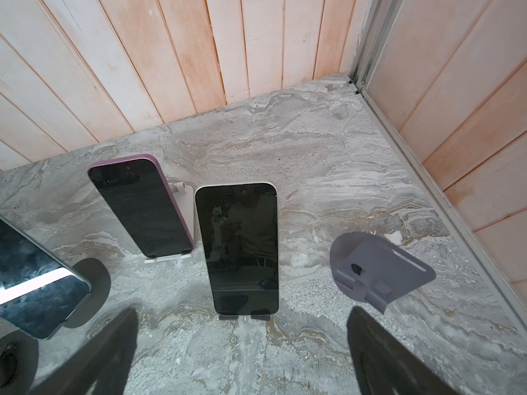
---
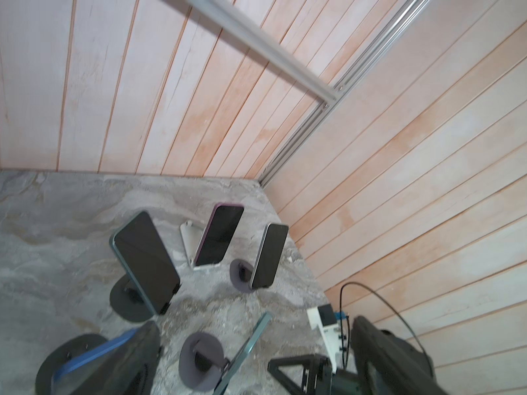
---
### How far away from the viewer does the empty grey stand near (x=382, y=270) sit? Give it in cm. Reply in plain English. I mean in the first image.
Measured from the camera, the empty grey stand near (x=382, y=270) is 22.9 centimeters away.

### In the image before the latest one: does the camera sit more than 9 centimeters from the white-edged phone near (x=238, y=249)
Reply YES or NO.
YES

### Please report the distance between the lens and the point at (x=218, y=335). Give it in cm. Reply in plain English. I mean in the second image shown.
In camera coordinates, the point at (x=218, y=335) has a depth of 42.1 centimeters.

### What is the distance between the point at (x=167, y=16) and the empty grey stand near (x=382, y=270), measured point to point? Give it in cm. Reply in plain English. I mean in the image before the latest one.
The real-world distance between the point at (x=167, y=16) and the empty grey stand near (x=382, y=270) is approximately 41.3 centimeters.

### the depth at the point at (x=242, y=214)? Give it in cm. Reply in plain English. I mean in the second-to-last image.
Seen from the camera, the point at (x=242, y=214) lies at a depth of 18.8 centimeters.

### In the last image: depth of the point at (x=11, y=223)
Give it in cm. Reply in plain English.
The distance between the camera and the point at (x=11, y=223) comes out to 32.6 centimeters.

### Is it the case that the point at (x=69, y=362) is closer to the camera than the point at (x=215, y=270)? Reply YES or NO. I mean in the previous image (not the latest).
YES

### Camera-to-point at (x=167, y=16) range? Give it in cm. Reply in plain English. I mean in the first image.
The distance between the lens and the point at (x=167, y=16) is 30.6 centimeters.

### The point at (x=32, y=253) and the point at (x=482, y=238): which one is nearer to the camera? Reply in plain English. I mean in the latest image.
Of the point at (x=32, y=253) and the point at (x=482, y=238), the lower depth value goes to the point at (x=32, y=253).

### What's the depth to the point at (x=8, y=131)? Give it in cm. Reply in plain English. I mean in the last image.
The camera depth at the point at (x=8, y=131) is 34.2 centimeters.

